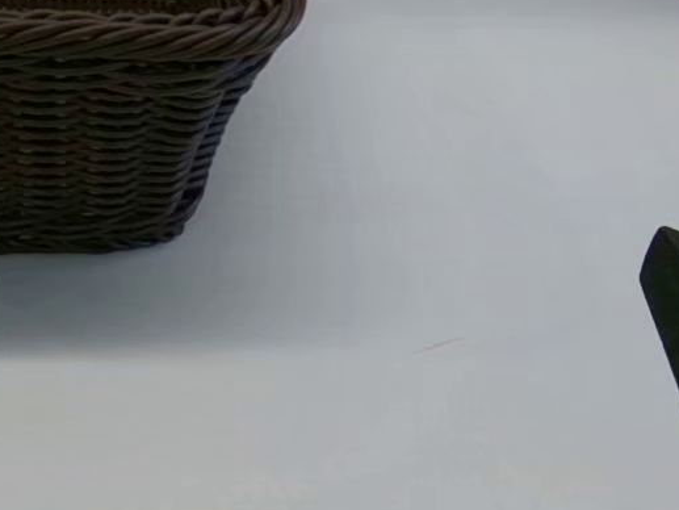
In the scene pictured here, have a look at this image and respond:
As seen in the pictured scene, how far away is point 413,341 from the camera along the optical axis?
30.1 cm

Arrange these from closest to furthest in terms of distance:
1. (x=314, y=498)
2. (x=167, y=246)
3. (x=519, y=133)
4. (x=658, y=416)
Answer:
(x=314, y=498)
(x=658, y=416)
(x=167, y=246)
(x=519, y=133)

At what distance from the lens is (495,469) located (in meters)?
0.26

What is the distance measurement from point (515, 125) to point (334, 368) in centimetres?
20.3

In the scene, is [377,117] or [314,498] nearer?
[314,498]

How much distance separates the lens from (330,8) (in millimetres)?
542

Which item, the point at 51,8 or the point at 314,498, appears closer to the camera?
the point at 314,498

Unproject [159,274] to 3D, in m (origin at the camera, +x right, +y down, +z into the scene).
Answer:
(-0.069, 0.007, 0.319)

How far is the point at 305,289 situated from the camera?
0.32 metres

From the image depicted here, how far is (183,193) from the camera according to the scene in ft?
1.04

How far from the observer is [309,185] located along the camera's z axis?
14.88 inches

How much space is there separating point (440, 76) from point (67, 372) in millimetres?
284

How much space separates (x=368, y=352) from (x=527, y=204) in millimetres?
124

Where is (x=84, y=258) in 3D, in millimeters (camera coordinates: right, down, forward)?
(-100, 1, 322)

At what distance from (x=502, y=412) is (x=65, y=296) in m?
0.16

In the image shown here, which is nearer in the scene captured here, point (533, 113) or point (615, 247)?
point (615, 247)

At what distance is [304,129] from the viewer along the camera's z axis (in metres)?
0.42

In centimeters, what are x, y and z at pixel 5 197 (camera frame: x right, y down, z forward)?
(-11.9, -2.1, 29.2)

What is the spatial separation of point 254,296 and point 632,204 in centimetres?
17.9

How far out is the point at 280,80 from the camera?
1.510ft

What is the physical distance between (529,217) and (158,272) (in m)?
0.16

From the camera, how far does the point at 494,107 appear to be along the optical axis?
45.2cm

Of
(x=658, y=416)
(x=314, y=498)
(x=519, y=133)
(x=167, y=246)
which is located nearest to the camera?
(x=314, y=498)
